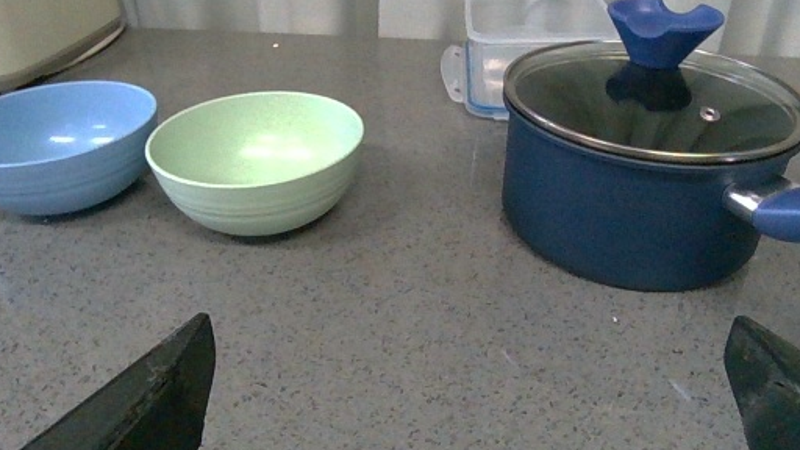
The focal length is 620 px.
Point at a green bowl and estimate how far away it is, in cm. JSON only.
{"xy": [258, 161], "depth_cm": 44.3}
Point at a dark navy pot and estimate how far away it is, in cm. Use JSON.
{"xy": [652, 174], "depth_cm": 30.2}
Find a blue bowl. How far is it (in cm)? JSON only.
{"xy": [44, 144], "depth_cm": 45.5}
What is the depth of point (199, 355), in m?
0.09
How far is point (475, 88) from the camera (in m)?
0.54
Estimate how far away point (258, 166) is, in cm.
44.2
